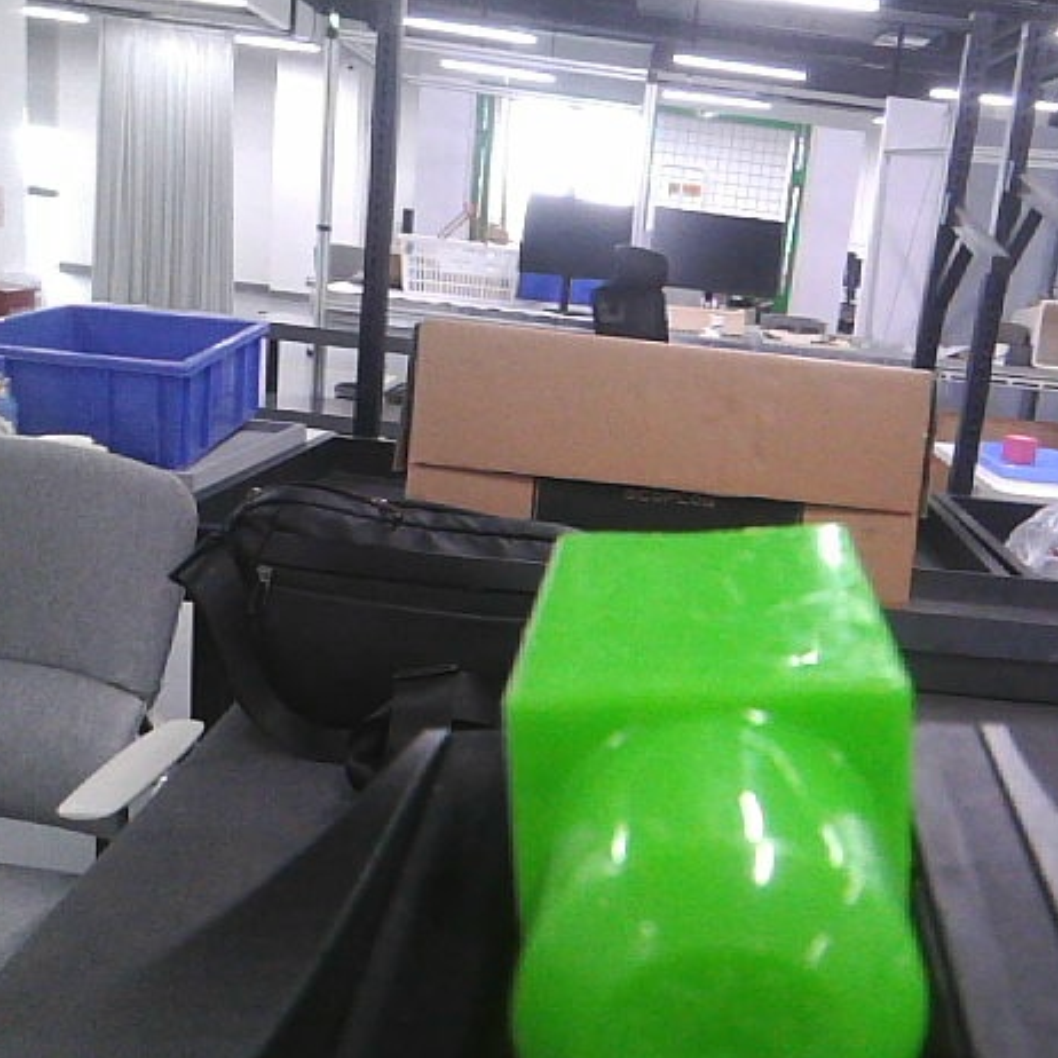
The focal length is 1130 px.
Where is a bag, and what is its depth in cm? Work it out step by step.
Pixel: (365, 617)
Opposite edges: (333, 759), (378, 497)
Size in the image = sqrt((378 - 333)^2 + (759 - 497)^2) = 266 px
Physical size: about 19.0 cm
Depth = focal length * physical size / size in the image = 1130 * 19.0 / 266 = 80.7 cm
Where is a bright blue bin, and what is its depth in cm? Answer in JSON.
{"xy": [156, 383], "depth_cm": 144.6}
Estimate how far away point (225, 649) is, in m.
0.78
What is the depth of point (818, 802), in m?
0.08
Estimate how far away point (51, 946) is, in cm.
57.2
